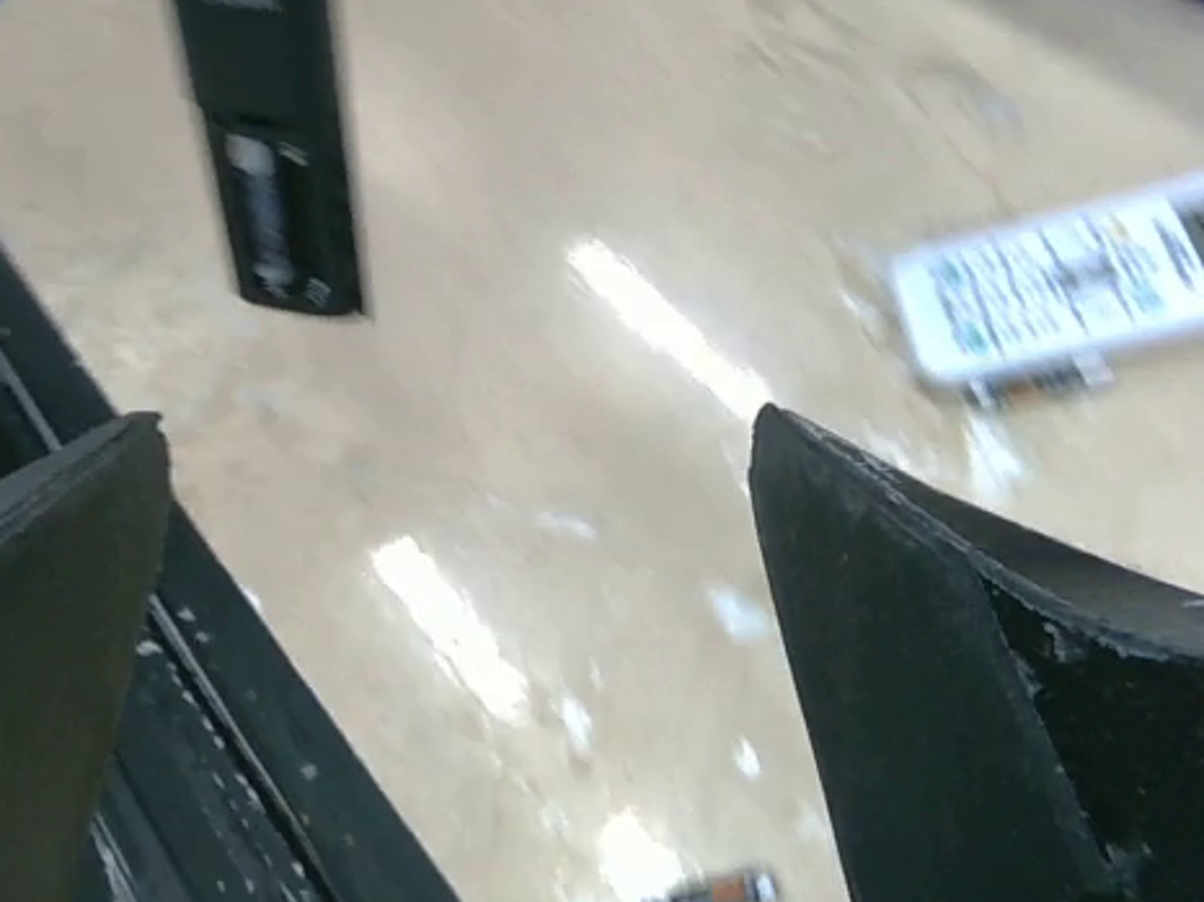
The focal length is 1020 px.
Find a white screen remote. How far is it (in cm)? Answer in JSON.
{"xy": [1021, 301], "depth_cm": 33.7}
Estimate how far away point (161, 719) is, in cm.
41.2
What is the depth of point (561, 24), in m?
0.467
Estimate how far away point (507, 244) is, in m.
0.437
